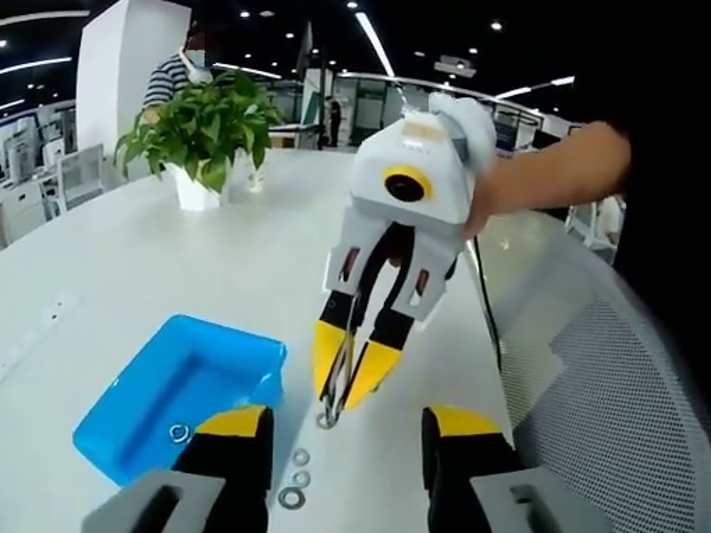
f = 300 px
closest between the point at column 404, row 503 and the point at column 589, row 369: the point at column 404, row 503
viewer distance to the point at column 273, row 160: 128.7 cm
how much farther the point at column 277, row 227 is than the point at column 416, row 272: 39.6 cm
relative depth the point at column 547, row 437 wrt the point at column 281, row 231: -35.9 cm
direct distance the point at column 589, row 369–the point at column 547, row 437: 7.7 cm
